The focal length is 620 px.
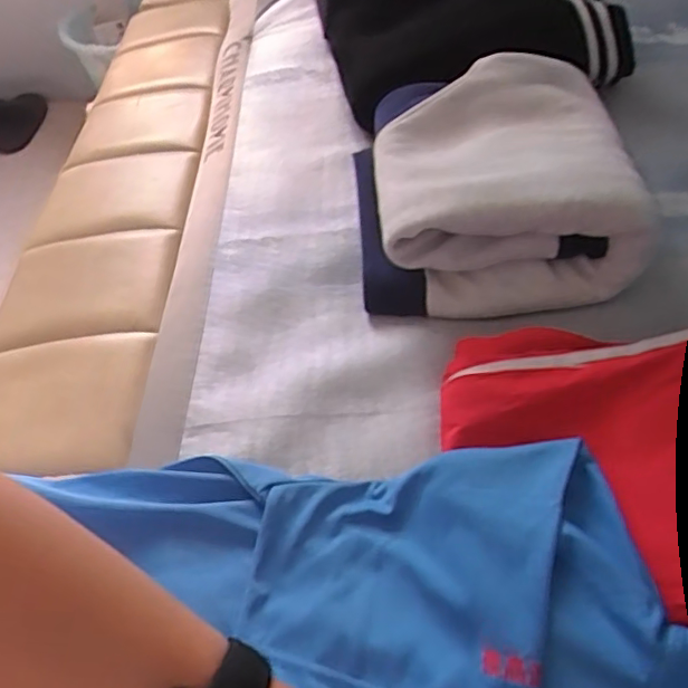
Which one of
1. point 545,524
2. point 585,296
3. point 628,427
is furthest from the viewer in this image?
point 585,296

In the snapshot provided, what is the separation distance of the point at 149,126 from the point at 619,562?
31.17 inches

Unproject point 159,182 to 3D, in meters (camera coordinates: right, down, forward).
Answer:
(-0.233, -0.203, 0.783)

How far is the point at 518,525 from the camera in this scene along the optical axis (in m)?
0.383

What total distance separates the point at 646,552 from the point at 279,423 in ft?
0.895

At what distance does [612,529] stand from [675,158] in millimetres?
442

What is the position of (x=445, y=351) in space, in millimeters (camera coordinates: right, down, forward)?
(86, 6, 529)

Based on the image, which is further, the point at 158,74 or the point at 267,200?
the point at 158,74

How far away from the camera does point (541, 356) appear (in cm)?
46.3

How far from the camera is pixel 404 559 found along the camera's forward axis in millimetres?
412

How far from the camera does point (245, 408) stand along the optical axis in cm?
51.6

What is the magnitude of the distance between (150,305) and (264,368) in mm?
182

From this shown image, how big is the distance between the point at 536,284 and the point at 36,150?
5.142 ft

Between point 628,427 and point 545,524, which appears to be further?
point 628,427

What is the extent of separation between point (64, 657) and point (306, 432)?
11.30 inches

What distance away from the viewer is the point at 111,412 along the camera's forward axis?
57.3 cm

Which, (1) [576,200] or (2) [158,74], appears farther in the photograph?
(2) [158,74]

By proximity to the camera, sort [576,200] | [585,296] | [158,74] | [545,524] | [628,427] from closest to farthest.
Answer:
[545,524] → [628,427] → [576,200] → [585,296] → [158,74]

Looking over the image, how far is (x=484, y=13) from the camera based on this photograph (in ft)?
2.434

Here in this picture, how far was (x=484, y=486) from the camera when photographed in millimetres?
410

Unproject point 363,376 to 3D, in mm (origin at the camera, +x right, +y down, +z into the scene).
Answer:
(16, 28, 523)

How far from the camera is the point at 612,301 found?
20.84 inches

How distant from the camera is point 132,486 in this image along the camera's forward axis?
1.528ft
